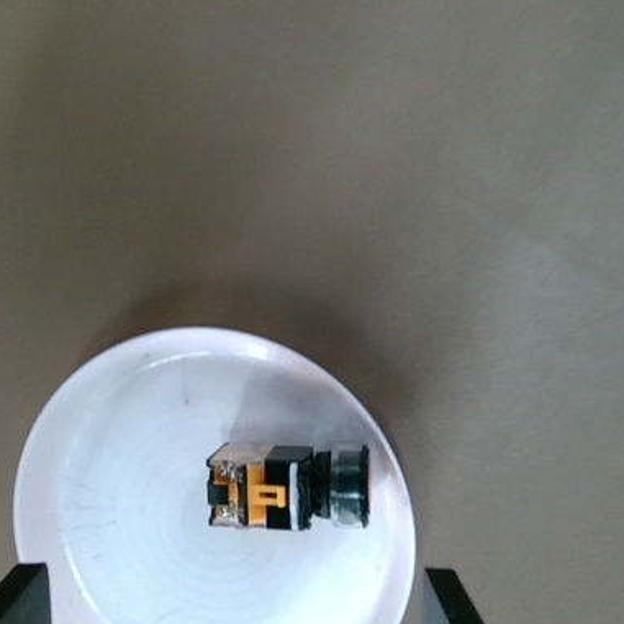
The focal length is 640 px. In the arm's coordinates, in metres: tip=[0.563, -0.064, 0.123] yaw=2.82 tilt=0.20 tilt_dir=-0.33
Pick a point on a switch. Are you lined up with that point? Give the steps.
Switch: at (289, 492)
Spot straight below the gripper: (302, 472)
Gap right in the picture ≈ -0.006 m
Gap up in the picture ≈ -0.007 m
Picture right, in the arm's axes = (cos(yaw), sin(yaw)) = (cos(2.82), sin(2.82)) = (-0.949, 0.316)
Picture up, in the arm's axes = (-sin(yaw), cos(yaw)) = (-0.316, -0.949)
Move = gap right * picture right + gap up * picture up = -0.006 * (-0.949, 0.316) + (-0.007) * (-0.316, -0.949) = (0.008, 0.005) m
Target = tip + move = (0.563, -0.064) + (0.008, 0.005) = (0.571, -0.059) m
Length of the move = sqrt(0.008^2 + 0.005^2) = 0.009 m
Lined up (within 0.02 m)? 0.009 < 0.02, so yes
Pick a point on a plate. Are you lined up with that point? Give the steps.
Plate: at (133, 614)
Spot straight below the gripper: (302, 472)
Gap right in the picture ≈ -0.091 m
Gap up in the picture ≈ -0.085 m
Picture right, in the arm's axes = (cos(yaw), sin(yaw)) = (cos(2.82), sin(2.82)) = (-0.949, 0.316)
Picture up, in the arm's axes = (-sin(yaw), cos(yaw)) = (-0.316, -0.949)
Move = gap right * picture right + gap up * picture up = -0.091 * (-0.949, 0.316) + (-0.085) * (-0.316, -0.949) = (0.113, 0.052) m
Target = tip + move = (0.563, -0.064) + (0.113, 0.052) = (0.676, -0.012) m
Length of the move = sqrt(0.113^2 + 0.052^2) = 0.124 m
Lined up (within 0.02 m)? 0.124 >= 0.02, so no
